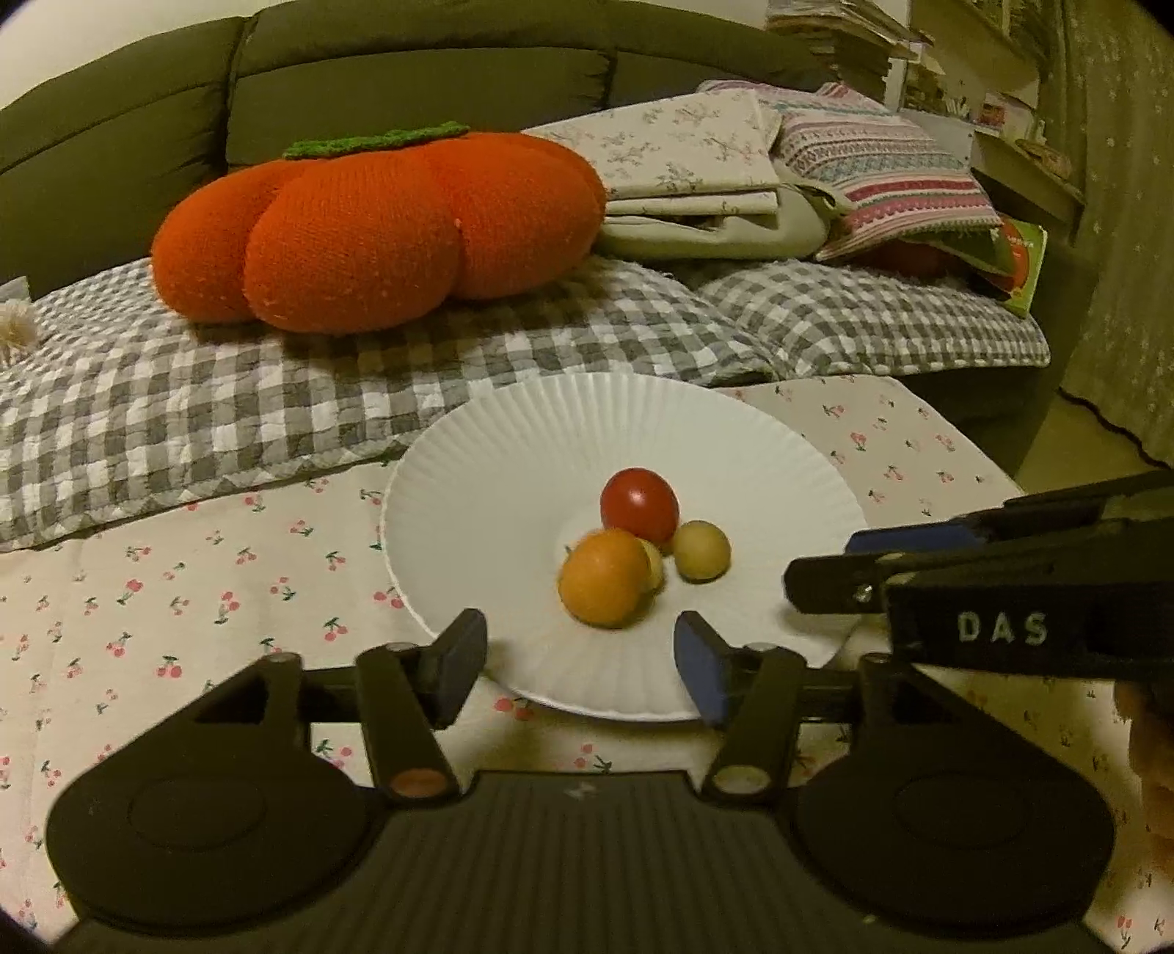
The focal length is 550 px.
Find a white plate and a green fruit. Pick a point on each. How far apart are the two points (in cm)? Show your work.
White plate: pixel (491, 494), depth: about 25.6 cm
Green fruit: pixel (698, 544), depth: about 23.1 cm
Gap across the image: about 9.5 cm
Depth gap = 25.6 - 23.1 = 2.5 cm
Total distance = sqrt(gap across the image^2 + depth gap^2) = sqrt(9.5^2 + 2.5^2) = 9.8 cm
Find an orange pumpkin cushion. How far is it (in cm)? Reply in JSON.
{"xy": [360, 236], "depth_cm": 25.1}
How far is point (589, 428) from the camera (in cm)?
29.7
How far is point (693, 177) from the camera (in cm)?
47.0
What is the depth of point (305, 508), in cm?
26.4
